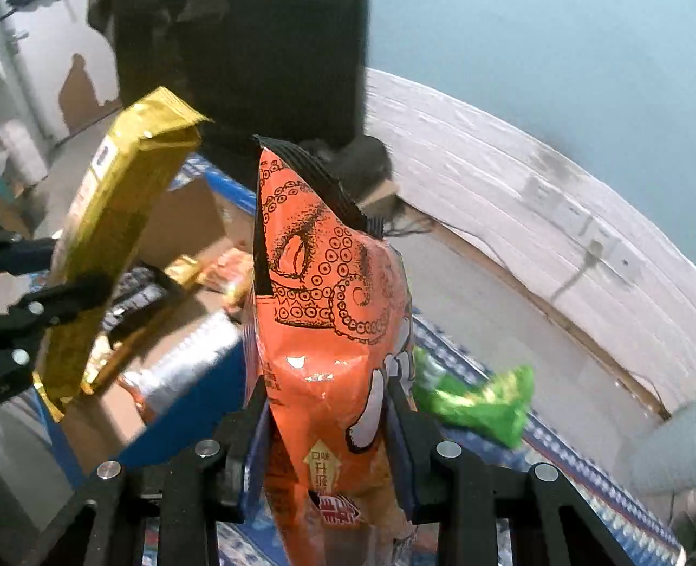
<question>Estimate the camera's range to the point at x=479, y=108. [mm] A rough figure will do.</question>
<answer>approx. 654 mm</answer>
<question>Depth reading at the point at x=162, y=38, in mm? A rough figure will do.</question>
<answer>approx. 421 mm</answer>
<question>The point at x=123, y=432 vs the point at x=476, y=82: is the first one nearer the camera? Answer yes or no.</question>
<answer>yes</answer>
<question>What's the 3D distance the point at x=479, y=108 to the point at x=123, y=432, in mm? A rough figure will do.</question>
<answer>approx. 872 mm</answer>
<question>What depth does the camera see the point at x=514, y=285 at, in mm? A rough figure will do.</question>
<answer>approx. 868 mm</answer>
<question>Please compute the straight-line distance between the point at x=162, y=38 and the point at x=514, y=285. [mm] A rough figure will do.</question>
<answer>approx. 1030 mm</answer>
<question>Which is nearest the camera out of the point at x=515, y=424 and the point at x=171, y=130?</question>
<answer>the point at x=171, y=130</answer>
<question>how far between the point at x=515, y=424 and the point at x=476, y=82
[mm] A rough figure will do.</question>
<answer>approx. 689 mm</answer>
